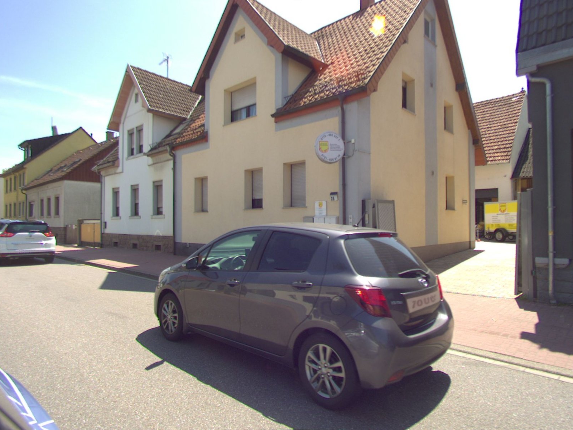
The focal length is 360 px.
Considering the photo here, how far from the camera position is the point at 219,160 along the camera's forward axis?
13.1 m

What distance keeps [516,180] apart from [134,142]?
21.9 meters

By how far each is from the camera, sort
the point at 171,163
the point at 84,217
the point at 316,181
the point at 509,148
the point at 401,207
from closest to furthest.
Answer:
the point at 316,181, the point at 401,207, the point at 171,163, the point at 509,148, the point at 84,217

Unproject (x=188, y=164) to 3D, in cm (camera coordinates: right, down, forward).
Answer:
(-391, -197, 1456)

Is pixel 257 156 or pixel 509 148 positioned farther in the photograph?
pixel 509 148

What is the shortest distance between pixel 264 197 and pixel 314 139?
8.27ft

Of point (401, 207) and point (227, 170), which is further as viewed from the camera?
point (227, 170)

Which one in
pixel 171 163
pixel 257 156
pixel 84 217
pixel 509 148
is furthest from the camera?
pixel 84 217

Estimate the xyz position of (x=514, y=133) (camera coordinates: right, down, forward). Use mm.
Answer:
(13997, -4858, 21372)

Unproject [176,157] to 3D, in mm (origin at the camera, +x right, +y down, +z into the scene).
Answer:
(-4612, -2341, 15248)

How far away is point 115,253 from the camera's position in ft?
56.5

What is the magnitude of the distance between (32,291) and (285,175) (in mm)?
6826

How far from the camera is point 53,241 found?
13.2 meters

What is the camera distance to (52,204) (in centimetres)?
2843

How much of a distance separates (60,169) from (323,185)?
29312 millimetres

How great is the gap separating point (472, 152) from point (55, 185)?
28610 millimetres

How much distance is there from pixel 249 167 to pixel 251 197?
1.01 m

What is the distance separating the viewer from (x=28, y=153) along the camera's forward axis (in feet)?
119

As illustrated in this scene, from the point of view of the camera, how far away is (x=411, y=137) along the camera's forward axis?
11.2 meters

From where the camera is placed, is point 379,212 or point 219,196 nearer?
point 379,212

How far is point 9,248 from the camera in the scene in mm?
12337

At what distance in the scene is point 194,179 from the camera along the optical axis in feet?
46.9

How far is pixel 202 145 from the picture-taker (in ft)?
45.5
